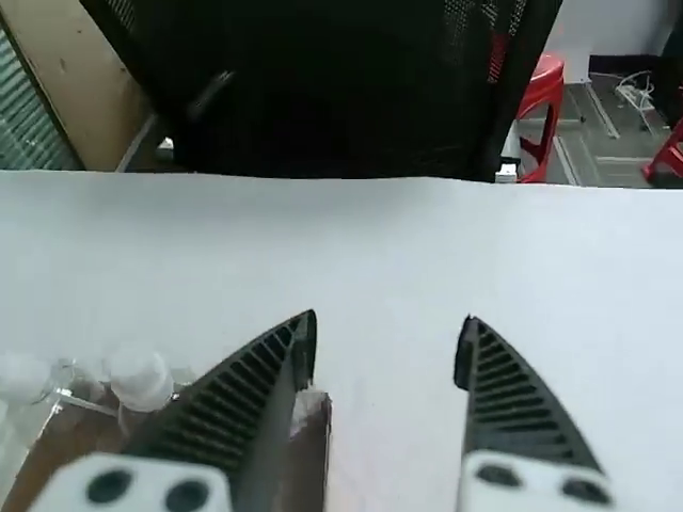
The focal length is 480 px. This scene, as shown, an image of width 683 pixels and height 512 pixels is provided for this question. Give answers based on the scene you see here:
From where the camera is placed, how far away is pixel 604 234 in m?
0.39

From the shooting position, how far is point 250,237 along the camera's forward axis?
0.42 m

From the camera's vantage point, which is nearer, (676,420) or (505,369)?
(505,369)

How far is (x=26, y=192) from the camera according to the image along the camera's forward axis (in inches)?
18.94

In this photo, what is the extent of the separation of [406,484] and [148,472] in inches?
9.43

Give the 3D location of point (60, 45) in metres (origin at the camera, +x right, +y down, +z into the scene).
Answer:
(-0.537, -0.400, 0.948)

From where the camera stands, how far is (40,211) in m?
0.46

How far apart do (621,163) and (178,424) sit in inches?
64.58

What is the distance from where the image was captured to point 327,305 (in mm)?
365

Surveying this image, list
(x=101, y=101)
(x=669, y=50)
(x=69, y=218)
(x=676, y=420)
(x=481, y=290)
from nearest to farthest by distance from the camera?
(x=676, y=420) < (x=481, y=290) < (x=69, y=218) < (x=101, y=101) < (x=669, y=50)

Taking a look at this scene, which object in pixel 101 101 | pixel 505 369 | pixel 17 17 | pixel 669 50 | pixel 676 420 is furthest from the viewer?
pixel 669 50

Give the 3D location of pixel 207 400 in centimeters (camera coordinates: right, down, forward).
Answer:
(-2.5, 3.0, 9.6)

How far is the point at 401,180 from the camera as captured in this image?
44.8 cm

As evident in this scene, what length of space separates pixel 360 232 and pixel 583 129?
4.723ft

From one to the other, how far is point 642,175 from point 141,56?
4.652ft

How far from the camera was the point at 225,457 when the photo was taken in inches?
3.27

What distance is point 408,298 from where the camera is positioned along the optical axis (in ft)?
1.19

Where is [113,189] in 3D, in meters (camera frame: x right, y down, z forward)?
(-0.216, -0.059, 0.473)

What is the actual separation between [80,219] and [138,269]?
9.5cm

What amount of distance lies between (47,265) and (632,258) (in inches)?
18.67

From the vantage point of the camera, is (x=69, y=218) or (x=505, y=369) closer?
(x=505, y=369)

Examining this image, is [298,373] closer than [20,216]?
Yes

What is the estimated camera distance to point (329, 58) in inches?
18.76
